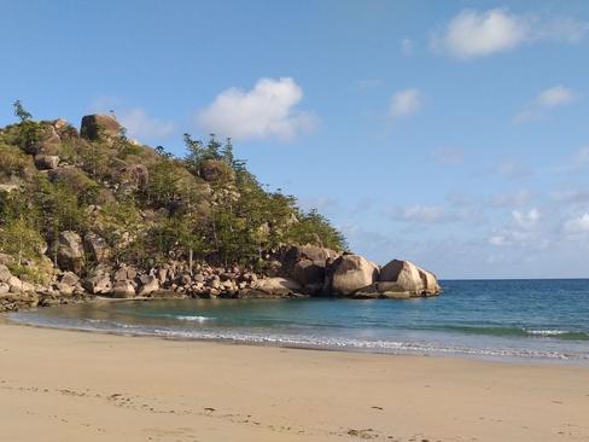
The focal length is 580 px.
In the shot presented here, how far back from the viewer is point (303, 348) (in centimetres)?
2284

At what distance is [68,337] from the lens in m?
25.2

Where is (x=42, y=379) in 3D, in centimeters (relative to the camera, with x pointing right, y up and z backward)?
(-602, -380, -1382)

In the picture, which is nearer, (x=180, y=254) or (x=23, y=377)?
(x=23, y=377)

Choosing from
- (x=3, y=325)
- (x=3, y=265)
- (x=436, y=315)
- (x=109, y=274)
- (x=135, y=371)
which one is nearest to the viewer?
(x=135, y=371)

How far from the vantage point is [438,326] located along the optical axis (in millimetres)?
34043

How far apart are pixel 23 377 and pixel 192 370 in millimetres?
4319

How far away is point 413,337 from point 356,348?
5502 millimetres

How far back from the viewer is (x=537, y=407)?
1161 centimetres

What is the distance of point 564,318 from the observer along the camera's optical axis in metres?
41.9

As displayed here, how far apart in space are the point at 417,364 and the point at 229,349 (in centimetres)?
718

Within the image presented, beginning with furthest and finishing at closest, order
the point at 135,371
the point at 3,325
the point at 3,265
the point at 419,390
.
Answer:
the point at 3,265
the point at 3,325
the point at 135,371
the point at 419,390

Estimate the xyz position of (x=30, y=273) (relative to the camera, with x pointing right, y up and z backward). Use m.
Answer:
(-27.91, -5.57, -61.22)

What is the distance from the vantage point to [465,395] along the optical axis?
1291 centimetres

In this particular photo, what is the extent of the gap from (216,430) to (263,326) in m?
24.8

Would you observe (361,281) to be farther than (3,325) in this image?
Yes

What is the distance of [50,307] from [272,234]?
115ft

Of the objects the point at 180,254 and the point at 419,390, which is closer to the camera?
the point at 419,390

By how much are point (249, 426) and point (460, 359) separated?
12.6 m

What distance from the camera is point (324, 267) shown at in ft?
245

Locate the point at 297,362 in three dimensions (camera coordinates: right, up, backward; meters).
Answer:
(0.10, -4.46, -18.16)

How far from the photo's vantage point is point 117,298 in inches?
2475

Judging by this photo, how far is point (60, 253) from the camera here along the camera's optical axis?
71.1 meters
